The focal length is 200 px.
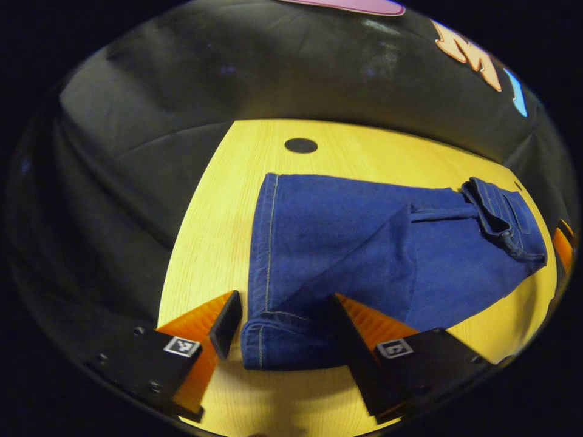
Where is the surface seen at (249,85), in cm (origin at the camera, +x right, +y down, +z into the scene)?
(-7.9, -28.9, 28.4)

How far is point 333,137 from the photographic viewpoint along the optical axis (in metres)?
0.331

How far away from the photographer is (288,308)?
0.435ft

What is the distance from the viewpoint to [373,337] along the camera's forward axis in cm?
7.5

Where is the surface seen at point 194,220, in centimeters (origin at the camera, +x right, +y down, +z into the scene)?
(-10.3, 0.2, 19.0)

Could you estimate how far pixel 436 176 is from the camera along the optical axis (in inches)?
11.20

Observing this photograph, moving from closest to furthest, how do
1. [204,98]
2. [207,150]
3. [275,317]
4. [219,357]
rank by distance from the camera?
1. [219,357]
2. [275,317]
3. [204,98]
4. [207,150]

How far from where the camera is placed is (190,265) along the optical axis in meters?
0.156

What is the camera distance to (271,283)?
147mm

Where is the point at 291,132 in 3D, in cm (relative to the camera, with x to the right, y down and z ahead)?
(0.0, -18.3, 33.2)

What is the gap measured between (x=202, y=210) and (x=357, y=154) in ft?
0.847

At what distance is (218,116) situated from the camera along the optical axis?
1.119ft

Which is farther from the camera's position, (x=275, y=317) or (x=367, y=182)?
(x=367, y=182)

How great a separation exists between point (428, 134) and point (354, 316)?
0.535 m

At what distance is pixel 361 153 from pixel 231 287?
0.973 feet

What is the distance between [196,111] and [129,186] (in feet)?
0.970

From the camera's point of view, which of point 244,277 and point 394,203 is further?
point 394,203

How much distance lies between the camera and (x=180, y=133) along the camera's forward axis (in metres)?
0.349

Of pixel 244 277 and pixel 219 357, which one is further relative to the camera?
pixel 244 277

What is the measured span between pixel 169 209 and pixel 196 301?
47.6 centimetres

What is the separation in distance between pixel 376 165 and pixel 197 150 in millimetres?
392

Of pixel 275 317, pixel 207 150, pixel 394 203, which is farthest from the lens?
pixel 207 150

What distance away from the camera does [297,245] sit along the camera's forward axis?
17.3 centimetres
